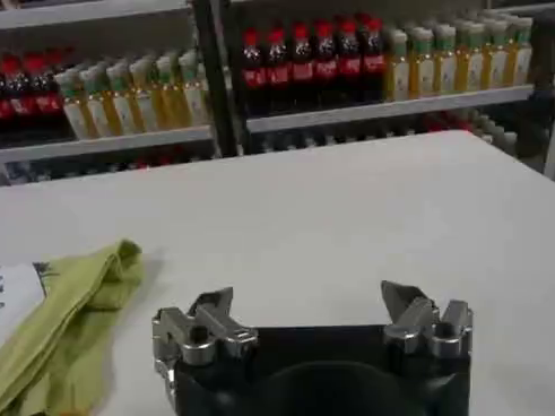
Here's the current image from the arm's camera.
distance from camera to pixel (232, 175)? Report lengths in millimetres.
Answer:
About 609 millimetres.
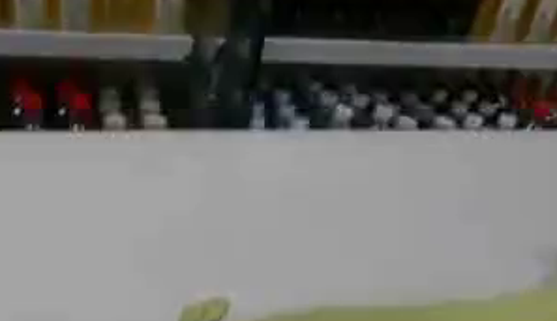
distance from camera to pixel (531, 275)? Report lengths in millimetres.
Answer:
About 412 millimetres.
